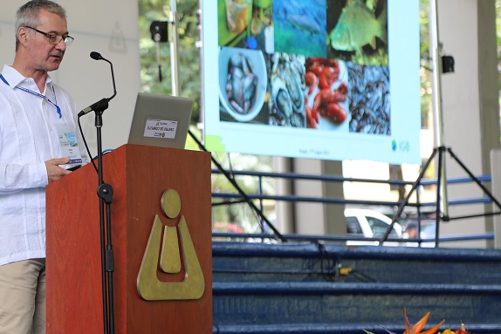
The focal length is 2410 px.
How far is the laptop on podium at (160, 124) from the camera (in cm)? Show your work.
Opposite edges: (132, 117), (189, 124)
Real size: about 21.5 cm
Apparent size = sqrt((189 - 132)^2 + (124 - 117)^2) = 57 px
Distance = focal length * real size / apparent size = 2410 * 21.5 / 57 = 909.0 cm
